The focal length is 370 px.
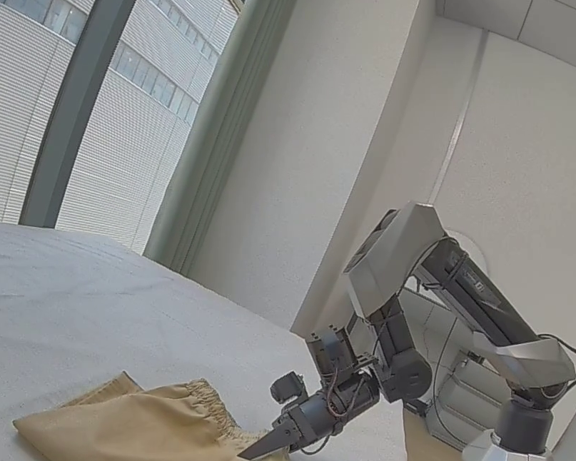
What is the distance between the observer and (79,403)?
13.45 inches

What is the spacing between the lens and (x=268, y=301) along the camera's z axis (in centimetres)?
226.0

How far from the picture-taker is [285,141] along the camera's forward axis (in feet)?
7.797

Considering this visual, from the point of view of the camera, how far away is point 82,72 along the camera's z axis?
1.370 m

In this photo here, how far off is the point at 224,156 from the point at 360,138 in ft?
2.658

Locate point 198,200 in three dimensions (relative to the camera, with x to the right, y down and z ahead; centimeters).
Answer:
(-51.8, -18.5, 217.8)

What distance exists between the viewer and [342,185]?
229.0cm

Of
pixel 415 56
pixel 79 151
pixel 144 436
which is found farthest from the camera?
pixel 415 56

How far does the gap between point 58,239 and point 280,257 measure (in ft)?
4.450

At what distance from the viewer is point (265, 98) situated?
243.3 cm

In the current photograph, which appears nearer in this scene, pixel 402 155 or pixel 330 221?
pixel 330 221

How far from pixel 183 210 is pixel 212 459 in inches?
73.04

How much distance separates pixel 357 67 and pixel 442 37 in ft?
3.838

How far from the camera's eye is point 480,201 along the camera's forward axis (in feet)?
9.123

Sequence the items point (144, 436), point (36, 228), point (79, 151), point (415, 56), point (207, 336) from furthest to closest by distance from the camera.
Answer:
point (415, 56), point (79, 151), point (36, 228), point (207, 336), point (144, 436)

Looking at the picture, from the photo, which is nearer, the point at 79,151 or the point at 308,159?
the point at 79,151

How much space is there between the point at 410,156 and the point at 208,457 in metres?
2.865

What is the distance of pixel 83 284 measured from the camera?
799 millimetres

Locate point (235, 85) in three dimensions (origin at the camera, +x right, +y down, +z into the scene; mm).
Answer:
(-266, -847, 2154)

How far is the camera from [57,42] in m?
1.285

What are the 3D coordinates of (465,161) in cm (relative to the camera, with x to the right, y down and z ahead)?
(133.3, -54.6, 283.2)

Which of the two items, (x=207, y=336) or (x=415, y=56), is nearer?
(x=207, y=336)

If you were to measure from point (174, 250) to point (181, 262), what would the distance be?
0.138m
